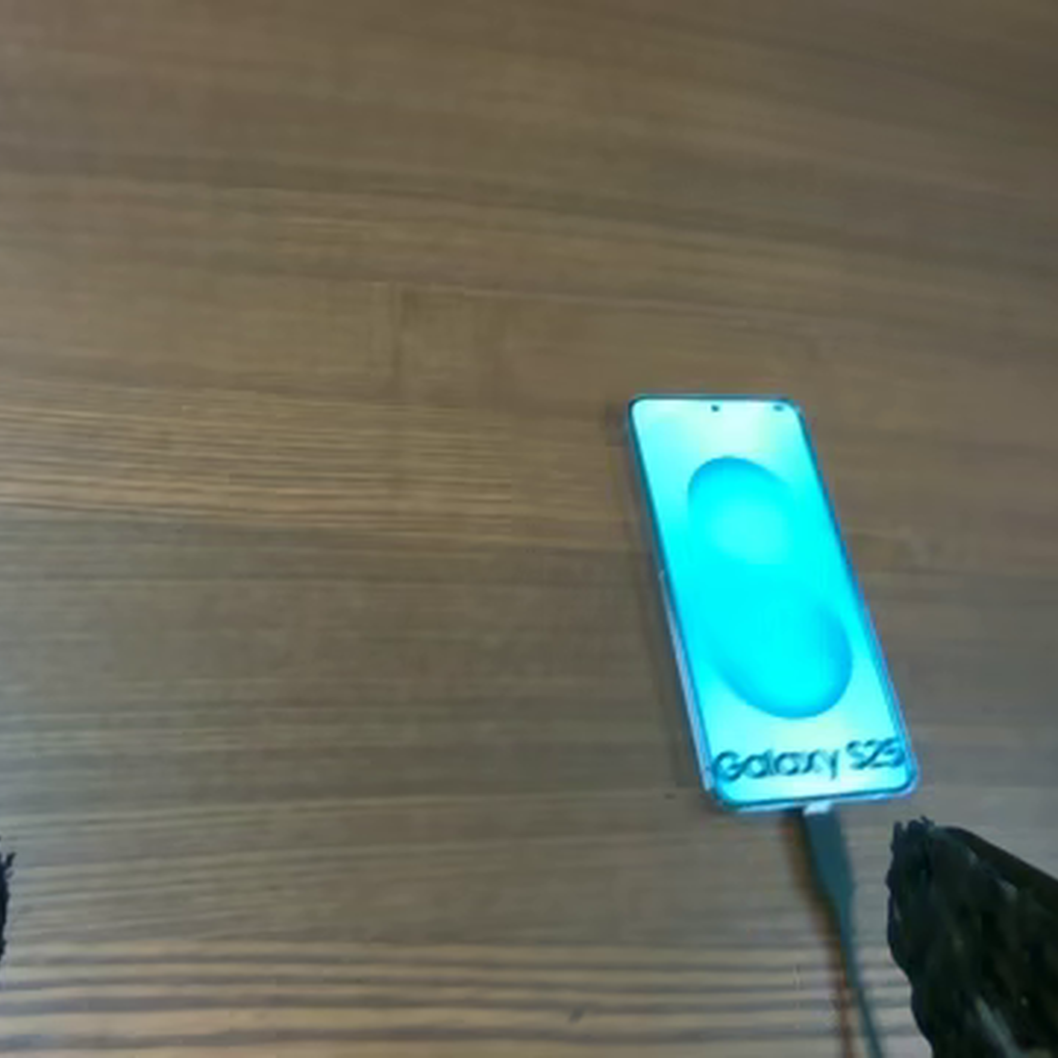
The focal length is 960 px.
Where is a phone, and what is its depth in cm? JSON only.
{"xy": [800, 736], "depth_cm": 29.5}
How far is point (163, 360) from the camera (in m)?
0.32
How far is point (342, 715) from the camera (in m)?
0.28
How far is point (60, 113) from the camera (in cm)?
36.1
